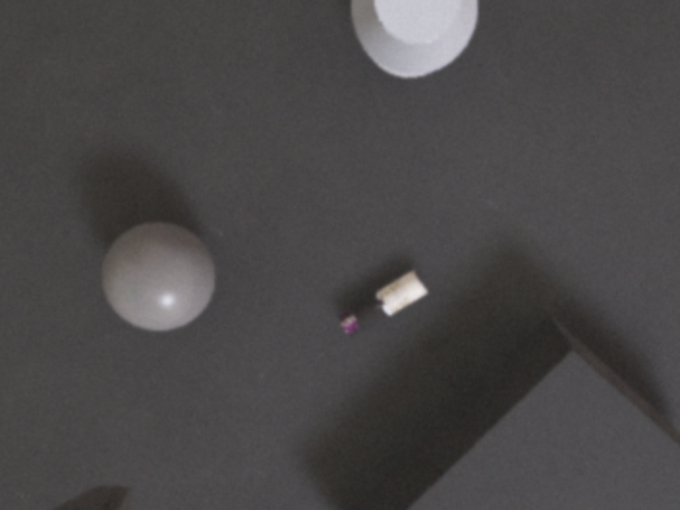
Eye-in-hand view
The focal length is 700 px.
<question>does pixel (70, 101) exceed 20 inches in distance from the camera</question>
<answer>No</answer>
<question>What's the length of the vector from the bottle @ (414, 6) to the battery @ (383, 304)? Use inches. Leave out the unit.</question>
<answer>7.1</answer>
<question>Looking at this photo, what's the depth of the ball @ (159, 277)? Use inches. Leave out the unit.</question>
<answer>13.8</answer>
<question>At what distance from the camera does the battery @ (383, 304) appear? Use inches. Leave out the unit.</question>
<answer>15.3</answer>
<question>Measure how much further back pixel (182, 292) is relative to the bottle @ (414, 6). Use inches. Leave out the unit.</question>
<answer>4.3</answer>
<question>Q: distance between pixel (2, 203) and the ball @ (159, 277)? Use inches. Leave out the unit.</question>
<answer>4.7</answer>
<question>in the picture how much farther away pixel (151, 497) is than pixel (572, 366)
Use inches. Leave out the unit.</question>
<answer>3.8</answer>
